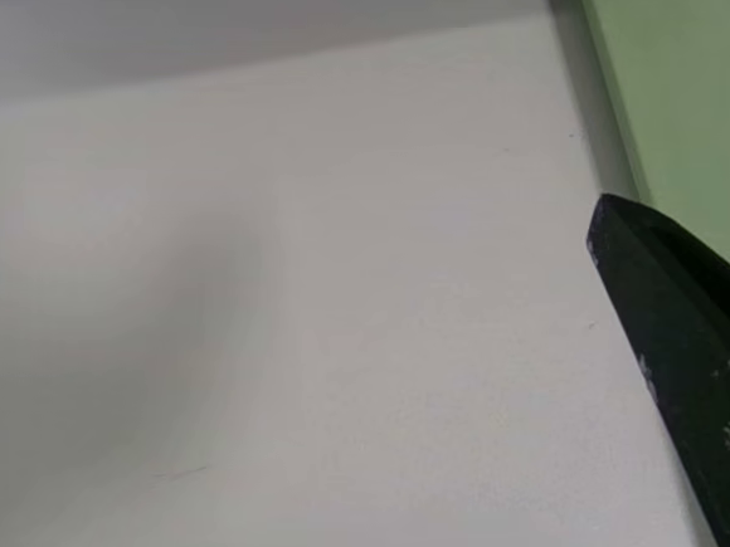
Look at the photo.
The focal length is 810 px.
Q: Along the viewing direction, how far away is the point at column 288, row 379, in cm? No need to be exact. Use a full sentence.
A: Relative to the camera, the point at column 288, row 379 sits at a depth of 25 centimeters.
Q: Along the viewing direction, how far away is the point at column 500, row 454, in cm? No need to be exact. Use a full sentence.
A: Relative to the camera, the point at column 500, row 454 sits at a depth of 25 centimeters.
Q: Along the viewing direction, how far away is the point at column 567, row 63, in cm? No need to be exact. Use a full sentence.
A: Relative to the camera, the point at column 567, row 63 sits at a depth of 28 centimeters.
Q: Along the viewing direction, how far away is the point at column 392, row 157, in cm? No need to be exact. Use a full sentence.
A: Relative to the camera, the point at column 392, row 157 sits at a depth of 27 centimeters.
Q: Along the viewing direction, how far away is the point at column 721, row 309, in cm? No need to be exact. Use a full sentence.
A: Relative to the camera, the point at column 721, row 309 sits at a depth of 10 centimeters.
Q: Along the viewing direction, how far away is the point at column 587, row 101, in cm? No need to be exact. Use a full sentence.
A: Relative to the camera, the point at column 587, row 101 sits at a depth of 28 centimeters.
